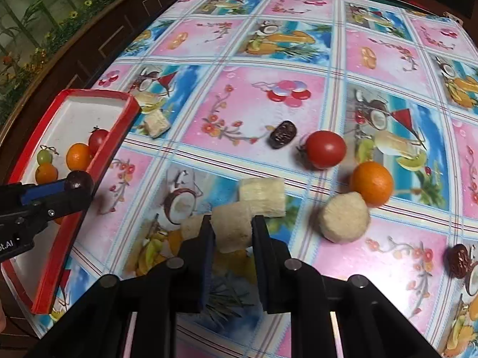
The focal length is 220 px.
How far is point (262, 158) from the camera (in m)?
0.186
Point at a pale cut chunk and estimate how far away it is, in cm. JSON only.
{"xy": [344, 218], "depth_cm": 12.3}
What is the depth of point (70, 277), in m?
0.169
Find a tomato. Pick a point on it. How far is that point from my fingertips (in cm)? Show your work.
Where the fingertips would meet: pixel (233, 228), depth ≈ 12.9 cm
Tomato: pixel (324, 147), depth ≈ 15.2 cm
Ahead = object depth - fingertip depth = 15.2 - 12.9 = 2.3 cm
Right of the fingertips ≈ 6.7 cm
Down from the fingertips ≈ -5.1 cm
Straight-line distance = sqrt(ahead^2 + right^2 + down^2) = sqrt(2.3^2 + 6.7^2 + (-5.1)^2) = 8.7 cm
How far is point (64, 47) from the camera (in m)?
0.677
